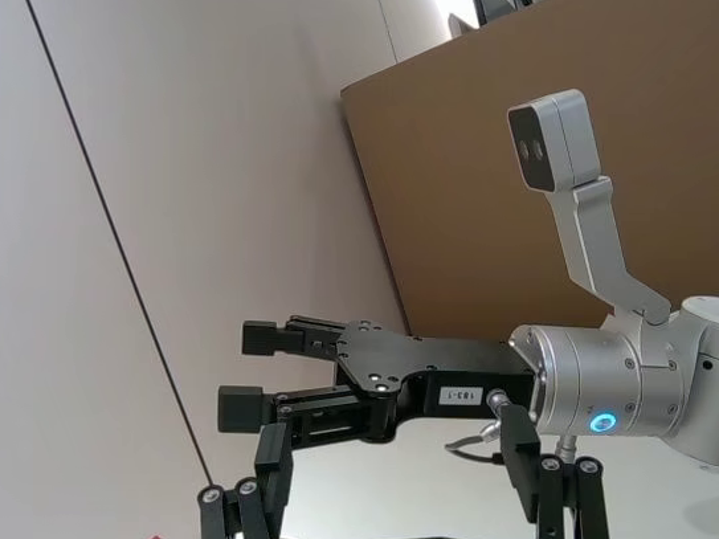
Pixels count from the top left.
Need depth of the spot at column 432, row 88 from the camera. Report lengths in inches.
Roughly 34.3 inches.
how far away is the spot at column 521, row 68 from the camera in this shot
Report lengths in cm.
Roughly 78.8 centimetres.
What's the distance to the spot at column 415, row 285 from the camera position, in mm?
Roughly 990 millimetres.
